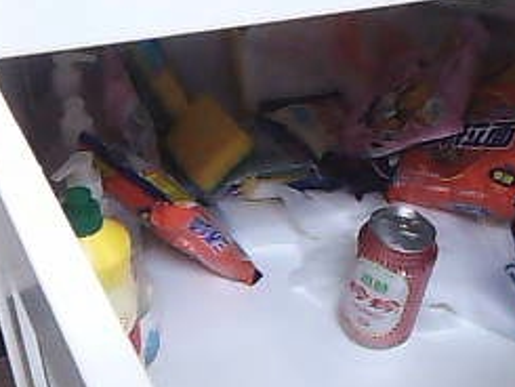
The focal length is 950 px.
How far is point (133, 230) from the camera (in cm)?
79.1
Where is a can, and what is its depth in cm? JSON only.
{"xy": [398, 240], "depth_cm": 74.5}
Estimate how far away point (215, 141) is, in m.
0.942
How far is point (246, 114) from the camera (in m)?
1.036
